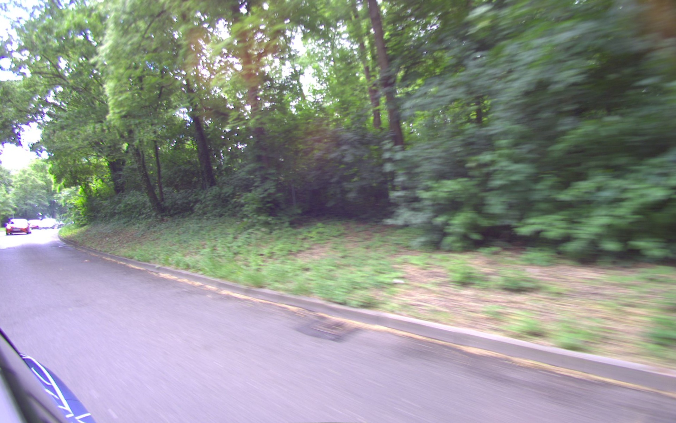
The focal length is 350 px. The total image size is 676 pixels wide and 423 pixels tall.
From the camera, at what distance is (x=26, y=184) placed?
62.1 m

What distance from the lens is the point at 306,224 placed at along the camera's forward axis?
37.4 feet

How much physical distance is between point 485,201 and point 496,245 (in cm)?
82

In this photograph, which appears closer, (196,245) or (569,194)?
(569,194)

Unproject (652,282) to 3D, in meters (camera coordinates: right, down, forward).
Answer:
(3.90, 0.85, 4.28)

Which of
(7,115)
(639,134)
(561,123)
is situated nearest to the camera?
(639,134)

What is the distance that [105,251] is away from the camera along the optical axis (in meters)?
13.4

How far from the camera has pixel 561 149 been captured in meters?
5.47

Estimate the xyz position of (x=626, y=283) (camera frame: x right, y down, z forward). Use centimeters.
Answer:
(367, 89, 439)

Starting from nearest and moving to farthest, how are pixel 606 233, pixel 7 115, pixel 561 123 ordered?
pixel 606 233 < pixel 561 123 < pixel 7 115

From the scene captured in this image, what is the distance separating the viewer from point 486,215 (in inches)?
253

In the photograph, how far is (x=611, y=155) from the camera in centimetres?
529

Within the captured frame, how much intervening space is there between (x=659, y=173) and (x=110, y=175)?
27222 mm

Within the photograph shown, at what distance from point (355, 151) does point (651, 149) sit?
7529 mm

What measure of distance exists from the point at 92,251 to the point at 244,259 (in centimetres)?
945

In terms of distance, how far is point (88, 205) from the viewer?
87.9 feet

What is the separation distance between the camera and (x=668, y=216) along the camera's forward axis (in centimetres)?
455

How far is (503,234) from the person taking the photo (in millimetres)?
6834

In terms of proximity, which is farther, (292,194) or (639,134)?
(292,194)

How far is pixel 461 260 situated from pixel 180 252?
8367mm

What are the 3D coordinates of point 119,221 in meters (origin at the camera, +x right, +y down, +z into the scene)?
(-12.75, 0.65, 21.04)

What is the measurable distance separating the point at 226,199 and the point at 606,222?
13.8 metres

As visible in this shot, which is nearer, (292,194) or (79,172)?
(292,194)
